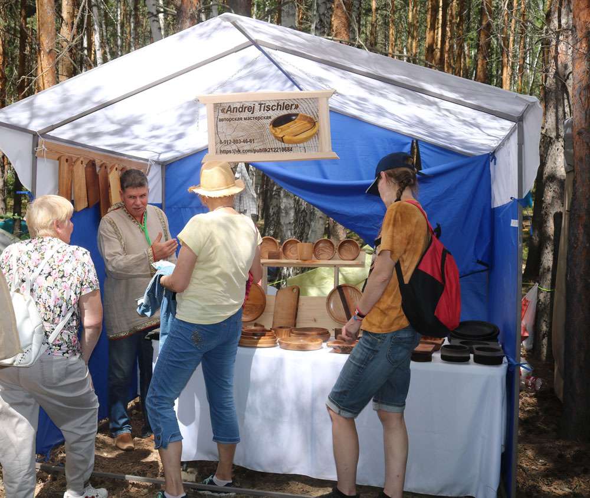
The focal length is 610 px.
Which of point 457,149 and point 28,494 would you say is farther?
point 457,149

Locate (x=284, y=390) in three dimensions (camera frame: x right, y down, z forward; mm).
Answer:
(-54, 739, 3184)

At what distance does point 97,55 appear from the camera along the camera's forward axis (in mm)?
12664

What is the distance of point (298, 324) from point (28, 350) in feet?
6.03

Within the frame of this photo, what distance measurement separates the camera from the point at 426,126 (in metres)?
3.93

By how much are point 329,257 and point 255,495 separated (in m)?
1.96

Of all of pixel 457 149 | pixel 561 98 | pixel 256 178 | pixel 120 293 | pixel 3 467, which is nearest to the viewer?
pixel 3 467

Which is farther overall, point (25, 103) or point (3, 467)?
point (25, 103)

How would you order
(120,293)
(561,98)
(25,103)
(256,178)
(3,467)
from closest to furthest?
(3,467)
(25,103)
(120,293)
(561,98)
(256,178)

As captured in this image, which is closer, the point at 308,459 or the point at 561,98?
the point at 308,459

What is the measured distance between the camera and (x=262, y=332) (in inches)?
132

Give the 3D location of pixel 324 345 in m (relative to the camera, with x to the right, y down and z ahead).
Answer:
(0.16, 0.53, 3.35)

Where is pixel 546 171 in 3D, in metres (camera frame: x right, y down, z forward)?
(2.54, -0.78, 6.15)

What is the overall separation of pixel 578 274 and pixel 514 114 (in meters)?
1.36

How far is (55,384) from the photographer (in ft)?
8.48

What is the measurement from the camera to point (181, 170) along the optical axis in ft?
17.5

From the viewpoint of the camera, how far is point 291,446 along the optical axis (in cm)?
319

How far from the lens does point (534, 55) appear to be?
17703mm

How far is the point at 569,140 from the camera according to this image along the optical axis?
400 centimetres

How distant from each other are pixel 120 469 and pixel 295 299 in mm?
1423

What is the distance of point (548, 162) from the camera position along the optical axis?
20.0 feet

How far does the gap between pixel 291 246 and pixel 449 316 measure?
2.40 meters

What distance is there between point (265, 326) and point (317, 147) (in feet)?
4.15
